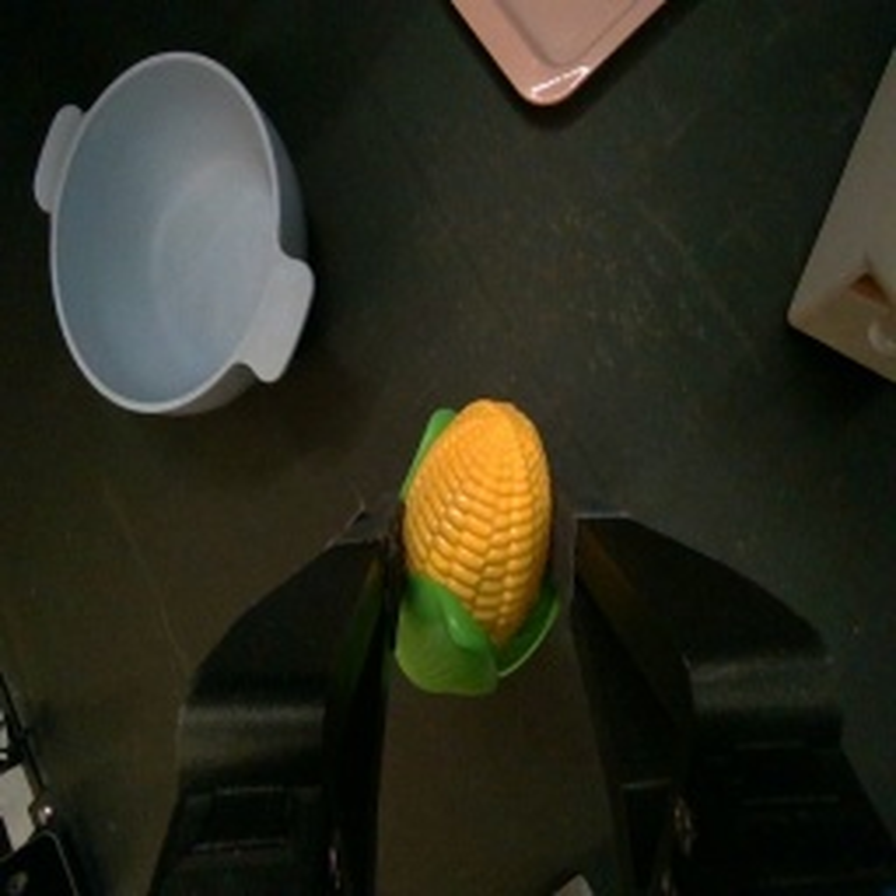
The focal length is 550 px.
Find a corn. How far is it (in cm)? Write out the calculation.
Location: (477, 516)
Opposite edges: (404, 523), (547, 523)
Size in the image = 547 - 404 = 143 px
Real size ≈ 3.3 cm
Distance from the camera = focal length * real size / size in the image = 550 * 3.3 / 143 = 12.7 cm
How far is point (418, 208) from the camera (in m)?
0.282
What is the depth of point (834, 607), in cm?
22.2
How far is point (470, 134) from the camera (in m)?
0.279
